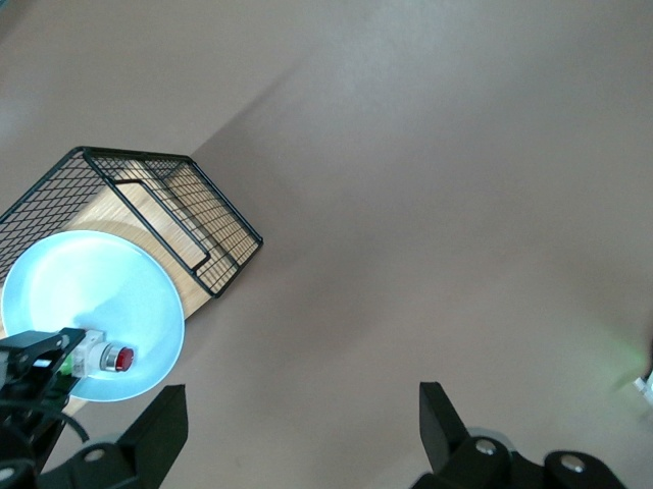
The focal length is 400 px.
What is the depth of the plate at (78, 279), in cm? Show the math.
Real size ~ 18.0 cm
Edges: (29, 248), (165, 376)
Size in the image = sqrt((165 - 29)**2 + (376 - 248)**2) = 187 px
Distance from the camera = focal length * real size / size in the image = 400 * 18.0 / 187 = 38.5 cm
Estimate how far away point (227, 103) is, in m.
0.525
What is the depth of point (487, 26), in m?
0.502
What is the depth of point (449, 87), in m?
0.519
